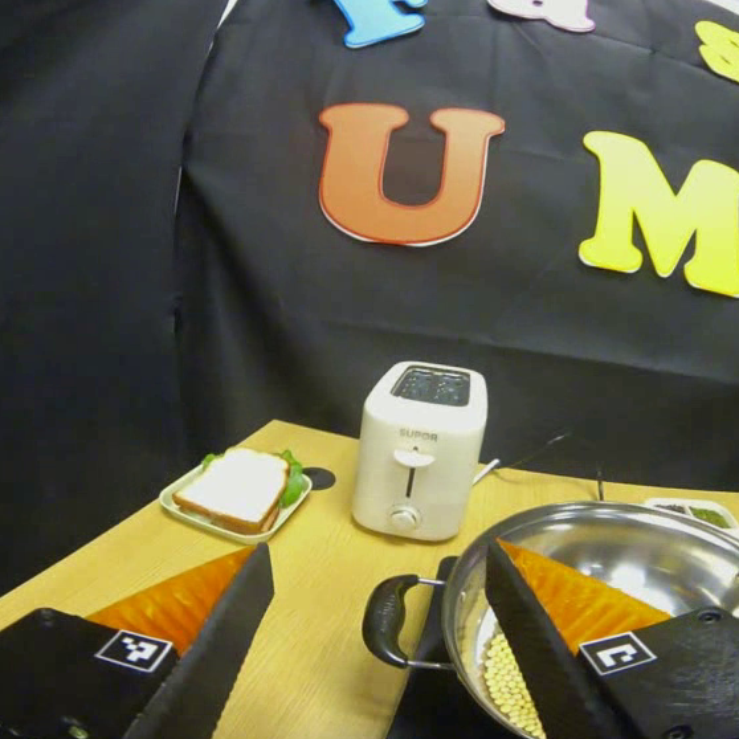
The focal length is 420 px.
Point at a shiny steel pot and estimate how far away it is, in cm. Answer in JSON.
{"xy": [644, 548], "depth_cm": 25.7}
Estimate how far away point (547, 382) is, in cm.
65.3
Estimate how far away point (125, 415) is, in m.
0.613
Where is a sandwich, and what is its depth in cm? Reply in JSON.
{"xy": [250, 482], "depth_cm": 40.7}
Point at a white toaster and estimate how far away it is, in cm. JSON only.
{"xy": [427, 403], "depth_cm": 41.0}
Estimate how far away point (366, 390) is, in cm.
70.1
